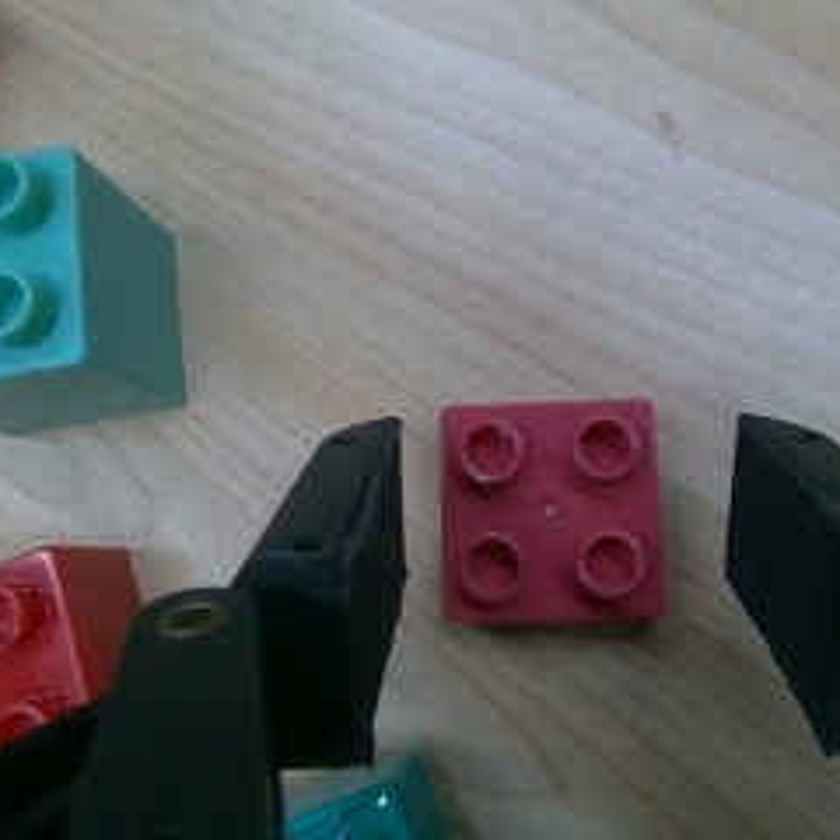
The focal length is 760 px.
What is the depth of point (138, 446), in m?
0.12
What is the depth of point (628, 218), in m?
0.13
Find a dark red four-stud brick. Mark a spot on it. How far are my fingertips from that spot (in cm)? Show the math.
Where the fingertips would meet: at (562, 464), depth ≈ 11.2 cm
Dark red four-stud brick: at (558, 516), depth ≈ 10.8 cm
Ahead = object depth − fingertip depth = 10.8 − 11.2 = -0.4 cm
Right of the fingertips ≈ -0.1 cm
Down from the fingertips ≈ 0.7 cm
Total distance = √(ahead² + right² + down²) = √((-0.4)² + (-0.1)² + 0.7²) = 0.8 cm
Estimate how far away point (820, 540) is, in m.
0.07
